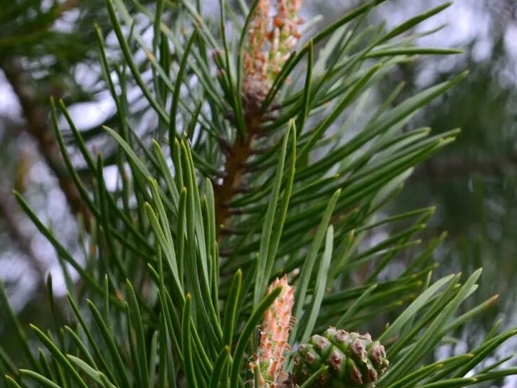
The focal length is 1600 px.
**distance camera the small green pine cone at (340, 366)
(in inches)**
Approx. 14.6 inches

